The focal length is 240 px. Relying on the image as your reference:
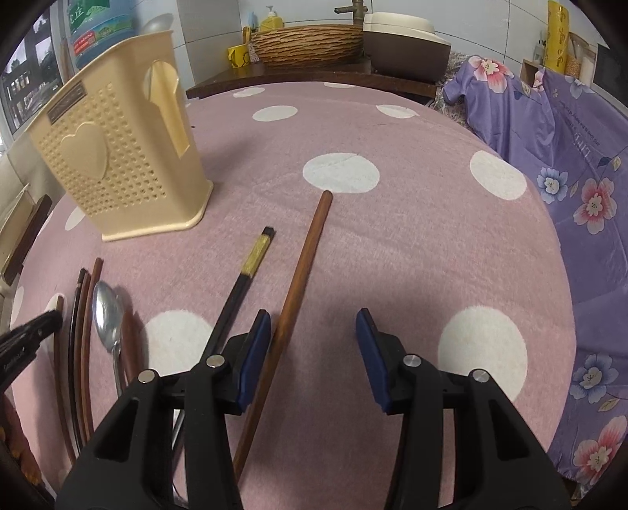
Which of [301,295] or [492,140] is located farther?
[492,140]

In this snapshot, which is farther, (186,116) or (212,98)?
(212,98)

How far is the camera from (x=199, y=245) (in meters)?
0.169

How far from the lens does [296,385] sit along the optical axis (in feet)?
0.359

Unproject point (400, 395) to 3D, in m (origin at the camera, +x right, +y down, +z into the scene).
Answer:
(0.029, 0.046, 0.065)

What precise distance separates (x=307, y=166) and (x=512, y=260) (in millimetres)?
199

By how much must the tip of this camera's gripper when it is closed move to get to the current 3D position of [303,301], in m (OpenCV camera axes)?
(-0.006, -0.009, 0.009)

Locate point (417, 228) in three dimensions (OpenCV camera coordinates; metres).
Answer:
(0.076, -0.019, 0.165)

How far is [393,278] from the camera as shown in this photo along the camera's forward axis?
0.143 meters

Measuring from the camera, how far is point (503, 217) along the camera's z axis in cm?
16.7

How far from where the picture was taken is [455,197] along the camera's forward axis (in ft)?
0.603

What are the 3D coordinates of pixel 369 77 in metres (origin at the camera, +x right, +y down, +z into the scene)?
(0.145, -0.456, 0.486)

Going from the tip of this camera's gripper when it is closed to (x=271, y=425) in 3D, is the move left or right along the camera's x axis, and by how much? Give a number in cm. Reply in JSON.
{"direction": "left", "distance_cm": 2.2}

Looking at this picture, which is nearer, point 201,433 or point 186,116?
point 201,433

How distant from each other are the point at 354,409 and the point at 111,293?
0.175 meters

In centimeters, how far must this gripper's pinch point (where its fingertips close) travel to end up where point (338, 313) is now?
1.4

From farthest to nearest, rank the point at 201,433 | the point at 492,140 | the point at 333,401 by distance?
the point at 492,140, the point at 333,401, the point at 201,433

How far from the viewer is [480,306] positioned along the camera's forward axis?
0.407 feet

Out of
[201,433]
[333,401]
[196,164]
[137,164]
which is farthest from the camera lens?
[196,164]

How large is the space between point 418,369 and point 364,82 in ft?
2.154

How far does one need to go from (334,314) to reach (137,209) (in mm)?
175

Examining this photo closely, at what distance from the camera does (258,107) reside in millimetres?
345

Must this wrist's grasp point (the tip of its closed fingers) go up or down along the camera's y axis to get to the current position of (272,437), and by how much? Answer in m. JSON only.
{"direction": "down", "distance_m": 0.054}

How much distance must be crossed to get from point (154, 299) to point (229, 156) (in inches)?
6.96

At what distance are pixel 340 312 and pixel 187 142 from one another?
6.73 inches

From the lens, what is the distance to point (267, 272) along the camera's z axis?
5.96 inches

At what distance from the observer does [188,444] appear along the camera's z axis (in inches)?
1.59
